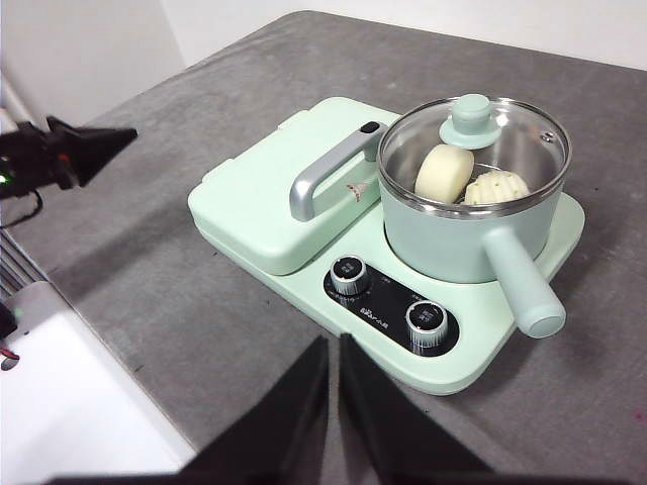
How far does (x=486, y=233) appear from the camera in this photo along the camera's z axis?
351mm

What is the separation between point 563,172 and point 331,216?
0.20m

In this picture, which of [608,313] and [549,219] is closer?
[549,219]

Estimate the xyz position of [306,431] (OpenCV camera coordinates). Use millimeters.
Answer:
(-5, 35, 83)

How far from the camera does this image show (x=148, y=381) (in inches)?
17.59

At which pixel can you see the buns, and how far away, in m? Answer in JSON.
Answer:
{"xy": [445, 173], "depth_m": 0.409}

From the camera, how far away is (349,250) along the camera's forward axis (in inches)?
17.75

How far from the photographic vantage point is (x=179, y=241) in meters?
0.58

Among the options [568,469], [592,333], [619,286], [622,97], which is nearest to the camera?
[568,469]

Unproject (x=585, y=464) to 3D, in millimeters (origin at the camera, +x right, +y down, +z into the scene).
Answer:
(188, 166, 338)

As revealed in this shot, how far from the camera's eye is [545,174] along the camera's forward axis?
0.38 meters

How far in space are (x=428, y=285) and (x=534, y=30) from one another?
0.58 metres

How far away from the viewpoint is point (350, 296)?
16.01 inches

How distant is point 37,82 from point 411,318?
1433mm

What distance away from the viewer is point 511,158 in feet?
1.34

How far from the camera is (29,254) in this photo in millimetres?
610

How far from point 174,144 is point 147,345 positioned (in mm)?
383

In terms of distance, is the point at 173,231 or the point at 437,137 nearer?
the point at 437,137
